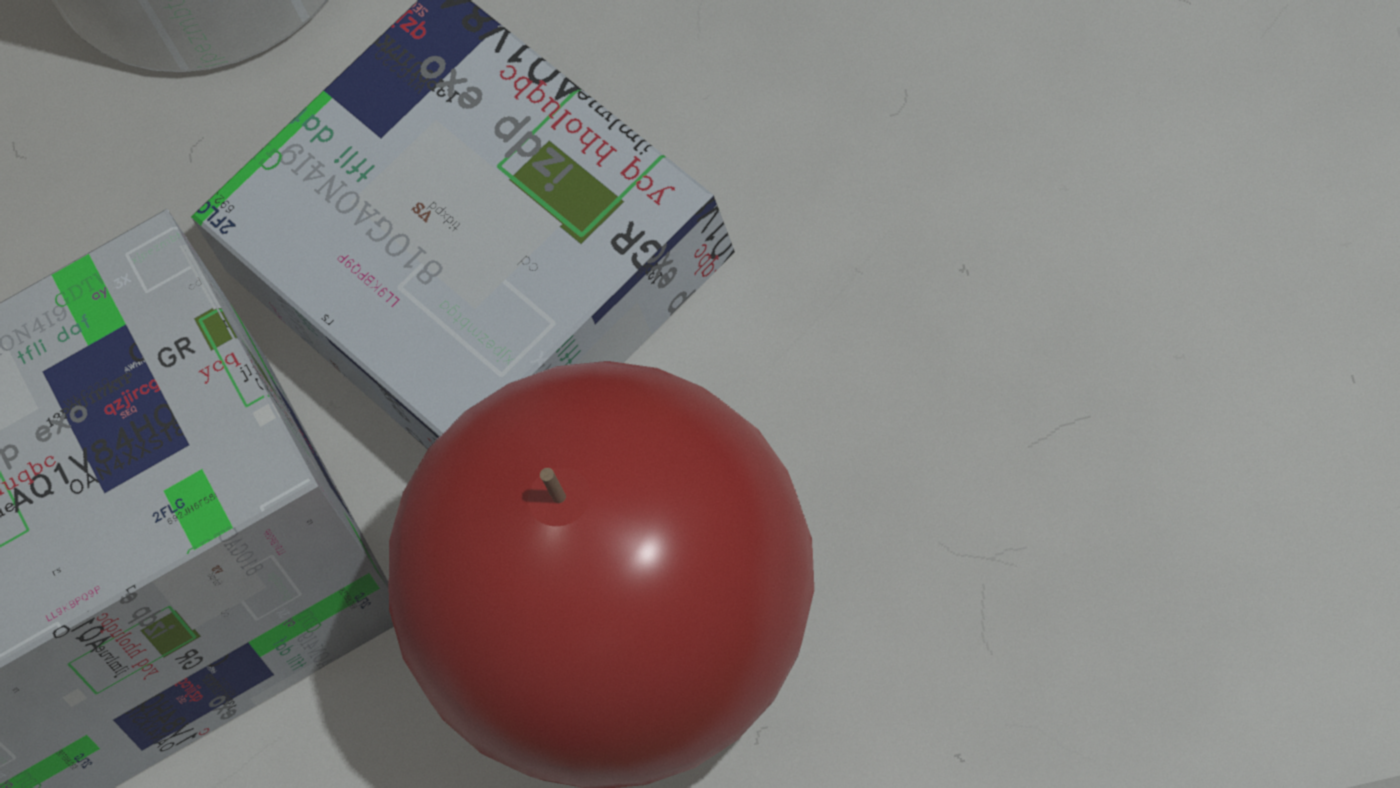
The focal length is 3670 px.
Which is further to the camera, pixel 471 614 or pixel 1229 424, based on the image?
pixel 1229 424

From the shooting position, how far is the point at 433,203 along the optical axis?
745 mm

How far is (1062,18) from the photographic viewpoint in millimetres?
768

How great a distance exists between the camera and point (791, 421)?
0.74m

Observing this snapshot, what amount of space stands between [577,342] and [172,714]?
10.8 cm

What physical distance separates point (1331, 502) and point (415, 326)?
184 mm

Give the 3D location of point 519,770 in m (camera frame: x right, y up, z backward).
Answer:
(-0.034, -0.070, -0.682)

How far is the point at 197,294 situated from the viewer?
2.288 ft

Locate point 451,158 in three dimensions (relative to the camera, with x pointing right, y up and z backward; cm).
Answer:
(-5.1, 4.8, -74.9)

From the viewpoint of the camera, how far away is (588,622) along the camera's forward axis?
2.145 feet

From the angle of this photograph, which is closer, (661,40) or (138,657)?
(138,657)

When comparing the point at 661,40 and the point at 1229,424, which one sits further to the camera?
the point at 661,40

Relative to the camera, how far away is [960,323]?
742mm

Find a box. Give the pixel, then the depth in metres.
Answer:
(461, 221), 0.742 metres

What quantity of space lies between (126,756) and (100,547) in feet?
0.21

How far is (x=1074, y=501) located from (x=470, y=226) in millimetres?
134

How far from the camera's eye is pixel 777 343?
2.453ft

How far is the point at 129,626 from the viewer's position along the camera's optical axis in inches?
26.91
